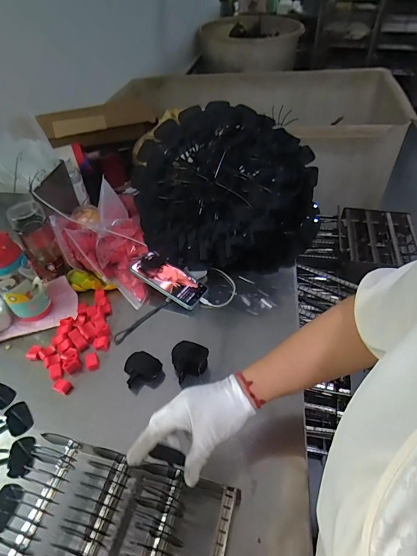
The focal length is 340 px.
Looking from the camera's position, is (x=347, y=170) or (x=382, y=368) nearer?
(x=382, y=368)

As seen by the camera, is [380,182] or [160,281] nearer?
[160,281]

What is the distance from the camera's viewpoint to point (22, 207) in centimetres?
68.7

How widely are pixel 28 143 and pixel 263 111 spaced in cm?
139.6

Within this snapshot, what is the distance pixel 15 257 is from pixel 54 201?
276 millimetres

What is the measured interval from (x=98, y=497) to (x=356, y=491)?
42.3 centimetres

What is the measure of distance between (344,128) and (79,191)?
0.913 metres

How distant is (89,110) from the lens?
961 millimetres

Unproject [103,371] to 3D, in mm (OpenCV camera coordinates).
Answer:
(-192, 172, 628)

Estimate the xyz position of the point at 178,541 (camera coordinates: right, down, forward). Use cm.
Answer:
(-4.3, 38.2, 49.7)

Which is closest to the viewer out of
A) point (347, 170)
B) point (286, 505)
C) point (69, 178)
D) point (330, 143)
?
point (286, 505)

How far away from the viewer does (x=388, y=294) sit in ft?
1.180

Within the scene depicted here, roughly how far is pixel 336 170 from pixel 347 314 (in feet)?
3.944

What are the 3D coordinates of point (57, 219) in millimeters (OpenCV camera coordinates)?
(-320, -124, 727)

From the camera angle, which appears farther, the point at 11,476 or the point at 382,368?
the point at 11,476

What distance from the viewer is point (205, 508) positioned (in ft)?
1.696

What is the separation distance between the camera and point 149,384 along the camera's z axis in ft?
2.002

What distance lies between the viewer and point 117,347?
0.656 meters

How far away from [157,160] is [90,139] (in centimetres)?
30.9

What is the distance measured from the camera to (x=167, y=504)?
1.718 ft

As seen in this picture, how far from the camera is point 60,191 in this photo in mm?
846

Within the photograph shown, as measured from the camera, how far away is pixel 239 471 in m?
0.604

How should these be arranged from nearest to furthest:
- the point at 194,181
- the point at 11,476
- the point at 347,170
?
the point at 11,476, the point at 194,181, the point at 347,170
